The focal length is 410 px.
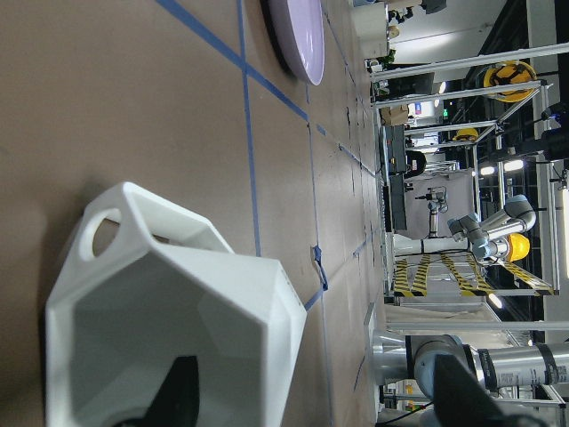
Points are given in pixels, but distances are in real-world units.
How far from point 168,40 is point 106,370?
17.0 centimetres

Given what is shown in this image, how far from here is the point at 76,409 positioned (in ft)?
0.46

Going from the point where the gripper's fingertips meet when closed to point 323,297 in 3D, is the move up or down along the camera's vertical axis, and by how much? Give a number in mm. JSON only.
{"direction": "down", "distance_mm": 61}

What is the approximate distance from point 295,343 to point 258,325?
0.06 metres

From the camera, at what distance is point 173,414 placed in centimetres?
11.6

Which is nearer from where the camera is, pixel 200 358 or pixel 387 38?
pixel 200 358

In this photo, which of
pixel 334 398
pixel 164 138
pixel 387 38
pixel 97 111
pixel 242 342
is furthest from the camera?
pixel 387 38

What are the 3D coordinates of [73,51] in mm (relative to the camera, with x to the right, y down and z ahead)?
(-82, -62, 157)

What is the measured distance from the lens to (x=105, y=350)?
0.14 m

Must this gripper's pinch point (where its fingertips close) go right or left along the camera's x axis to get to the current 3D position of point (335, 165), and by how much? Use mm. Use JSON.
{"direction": "right", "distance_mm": 77}

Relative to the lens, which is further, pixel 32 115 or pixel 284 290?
pixel 284 290

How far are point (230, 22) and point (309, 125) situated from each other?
266 millimetres

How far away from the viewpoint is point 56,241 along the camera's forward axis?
14.4cm

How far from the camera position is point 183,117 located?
23.6cm

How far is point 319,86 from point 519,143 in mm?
549

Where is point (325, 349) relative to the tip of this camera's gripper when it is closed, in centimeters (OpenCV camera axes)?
(4.1, 13.2, 41.6)

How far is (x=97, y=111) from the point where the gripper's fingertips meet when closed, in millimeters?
134

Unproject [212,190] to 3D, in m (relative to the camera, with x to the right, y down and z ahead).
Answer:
(-0.049, -0.014, 0.267)

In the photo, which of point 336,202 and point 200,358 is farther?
point 336,202

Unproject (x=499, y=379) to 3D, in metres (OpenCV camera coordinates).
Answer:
(0.470, 0.370, 0.913)

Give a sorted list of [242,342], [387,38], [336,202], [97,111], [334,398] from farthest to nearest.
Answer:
1. [387,38]
2. [336,202]
3. [334,398]
4. [97,111]
5. [242,342]

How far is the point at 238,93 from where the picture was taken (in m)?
0.32

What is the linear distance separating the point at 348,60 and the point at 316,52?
0.63 metres

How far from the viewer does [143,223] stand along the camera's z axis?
13.7cm

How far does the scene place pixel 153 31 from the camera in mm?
212

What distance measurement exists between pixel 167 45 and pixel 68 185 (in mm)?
111

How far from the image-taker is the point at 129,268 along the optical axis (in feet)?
0.42
